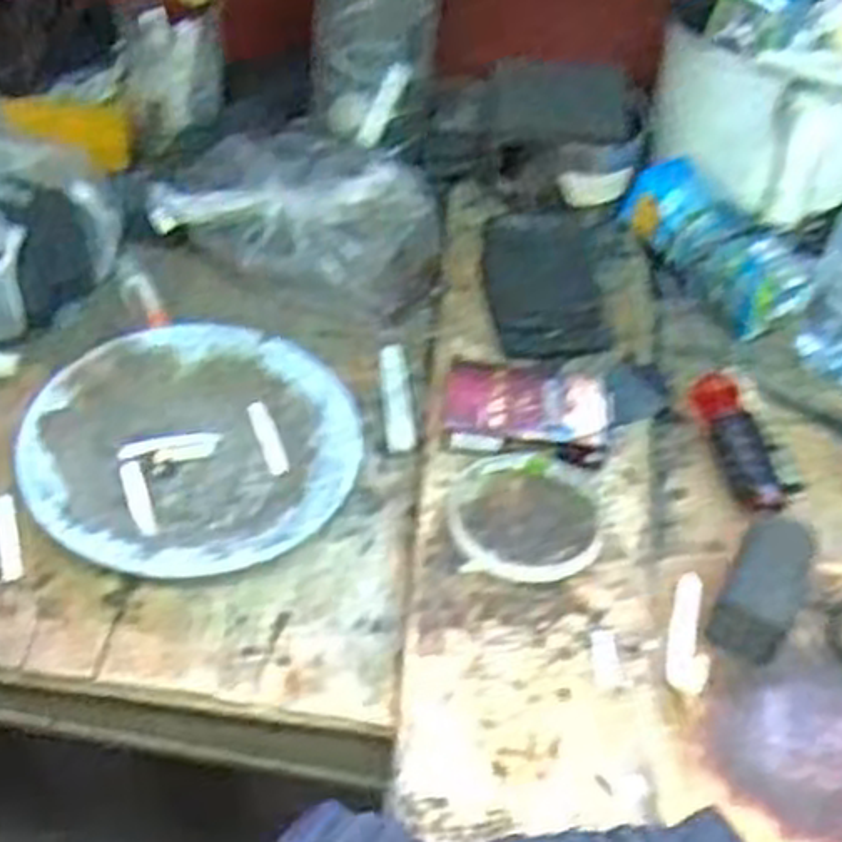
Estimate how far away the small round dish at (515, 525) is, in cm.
68.5
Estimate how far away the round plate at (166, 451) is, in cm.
72.9
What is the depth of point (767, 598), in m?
0.630
